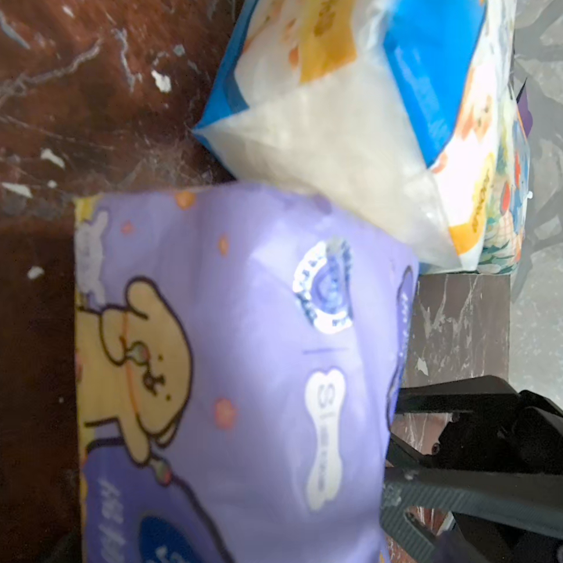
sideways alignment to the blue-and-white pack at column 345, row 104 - Right by 21 millimetres.
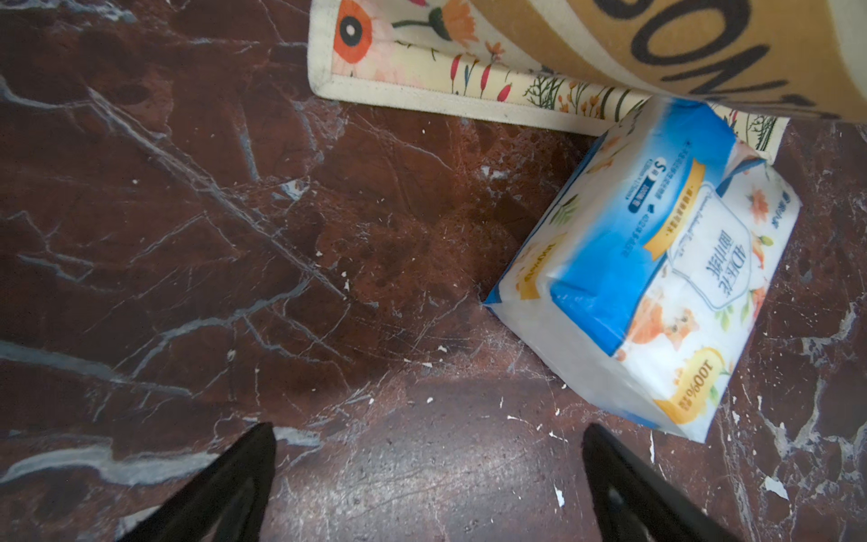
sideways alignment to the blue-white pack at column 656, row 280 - Right by 88 millimetres.
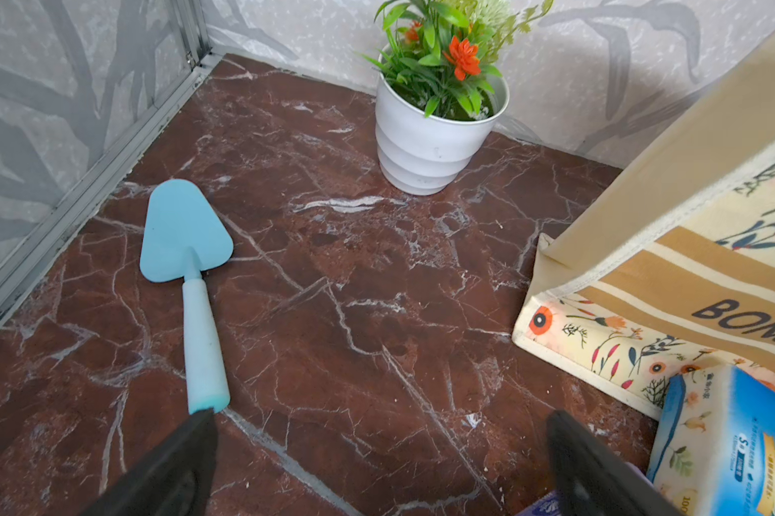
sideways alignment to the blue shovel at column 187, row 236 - Left by 176 millimetres.
